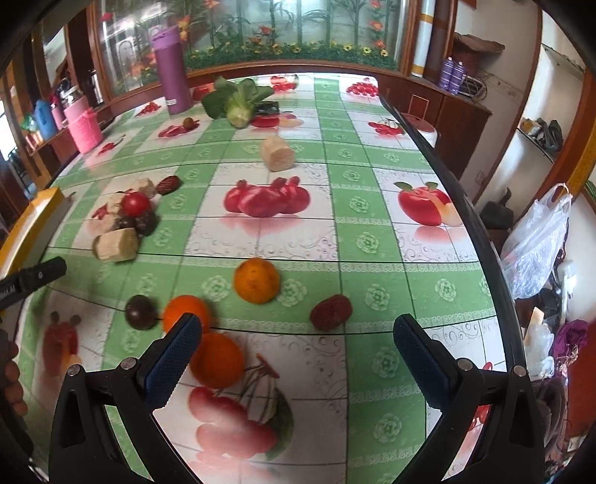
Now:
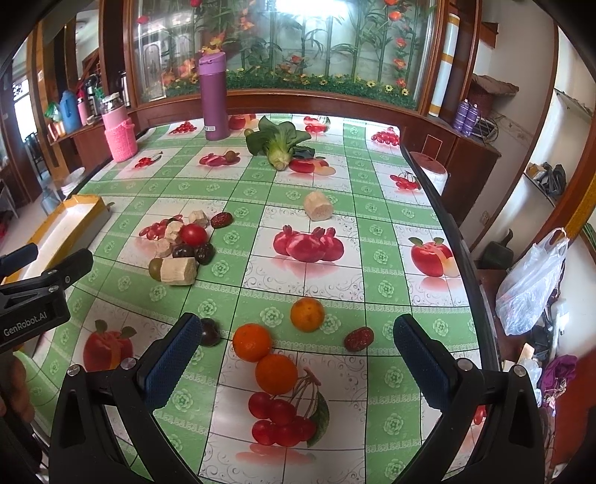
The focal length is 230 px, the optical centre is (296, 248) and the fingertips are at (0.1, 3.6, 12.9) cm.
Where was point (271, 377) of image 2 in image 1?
[212, 367]
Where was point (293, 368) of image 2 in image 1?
[241, 353]
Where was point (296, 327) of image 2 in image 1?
[243, 298]
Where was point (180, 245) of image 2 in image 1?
[122, 217]
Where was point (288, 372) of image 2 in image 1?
[234, 360]
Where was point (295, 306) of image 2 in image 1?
[238, 271]
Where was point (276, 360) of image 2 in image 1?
[218, 343]
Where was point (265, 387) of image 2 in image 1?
[205, 381]
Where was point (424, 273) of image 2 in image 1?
[417, 222]
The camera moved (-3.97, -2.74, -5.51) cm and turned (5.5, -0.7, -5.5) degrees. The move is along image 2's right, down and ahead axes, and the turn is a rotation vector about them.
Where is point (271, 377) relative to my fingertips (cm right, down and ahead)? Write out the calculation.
Same point in image 1: (212, 367)
Lens distortion: too large to triangulate
Depth ≈ 15.9 cm
Right of the camera ≈ -1.9 cm
Down from the camera ≈ 10.2 cm
Offset = (right, down, depth) − fingertips = (-1.9, 10.2, 15.9) − (0.1, 3.6, 12.9) = (-2.0, 6.6, 3.0) cm
Would the fingertips close on that exact spot? no
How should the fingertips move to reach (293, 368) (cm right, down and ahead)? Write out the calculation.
Same point in image 1: (241, 353)
Lens distortion: too large to triangulate
Depth ≈ 16.9 cm
Right of the camera ≈ -0.2 cm
Down from the camera ≈ 9.7 cm
Offset = (right, down, depth) − fingertips = (-0.2, 9.7, 16.9) − (0.1, 3.6, 12.9) = (-0.3, 6.1, 4.0) cm
Would the fingertips close on that exact spot? no
